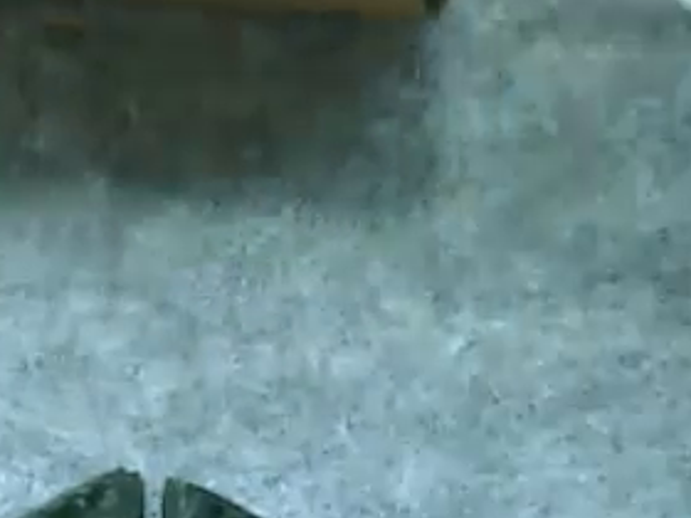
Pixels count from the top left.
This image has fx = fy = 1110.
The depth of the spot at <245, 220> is 141 millimeters.
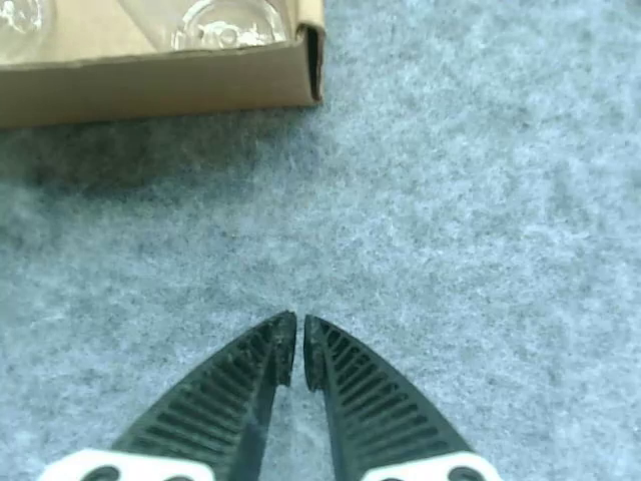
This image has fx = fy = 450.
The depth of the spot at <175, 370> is 136 millimeters.
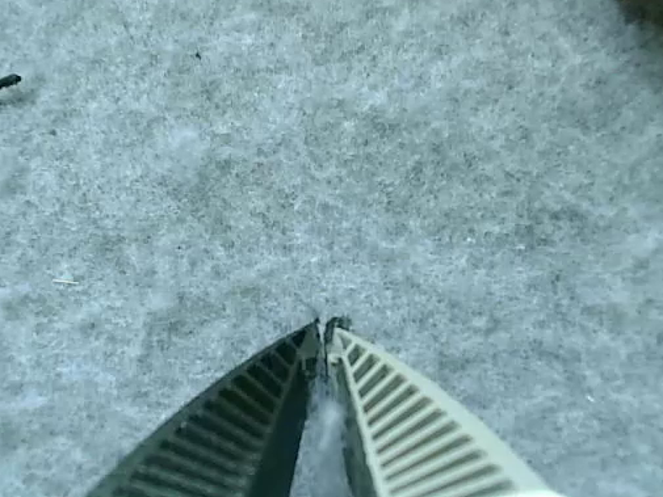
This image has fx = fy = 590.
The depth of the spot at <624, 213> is 127 millimeters.
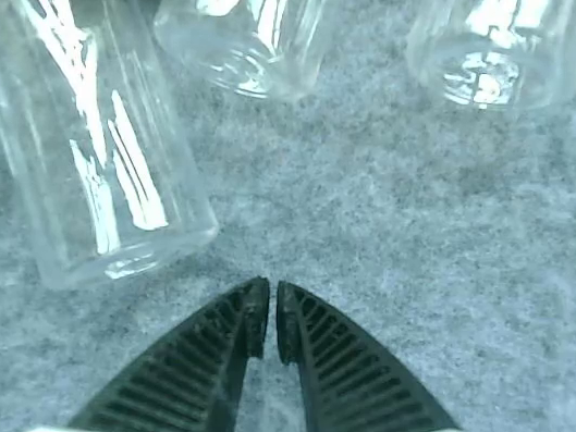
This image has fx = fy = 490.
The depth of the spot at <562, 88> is 137 millimeters.
